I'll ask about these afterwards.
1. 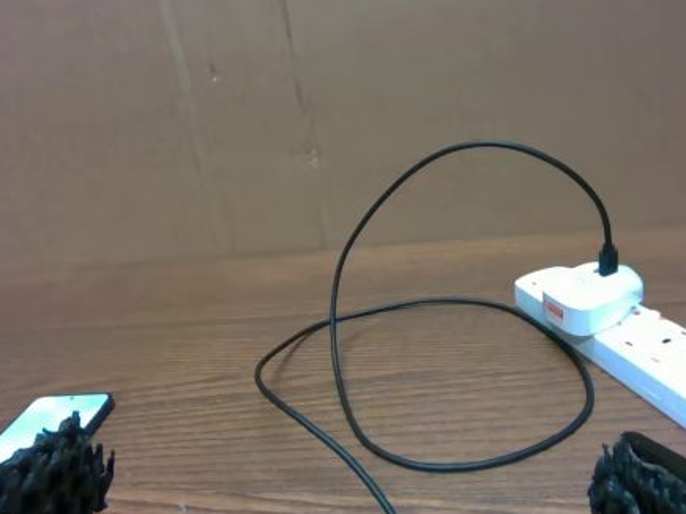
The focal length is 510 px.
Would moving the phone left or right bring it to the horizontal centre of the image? Right
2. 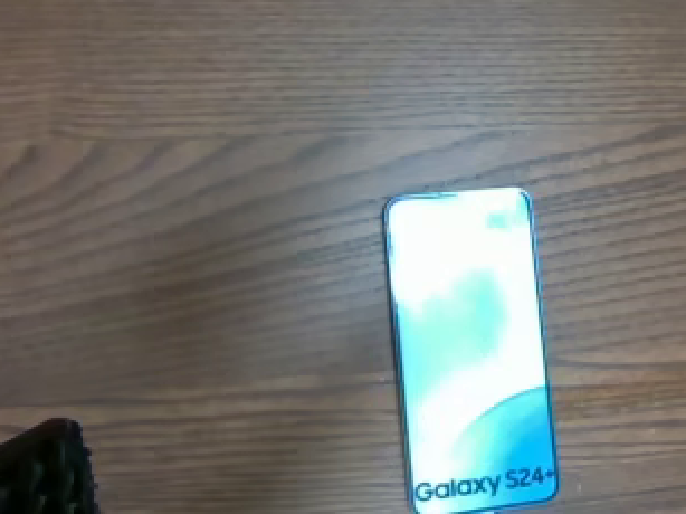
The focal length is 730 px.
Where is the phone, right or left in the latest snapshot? Right
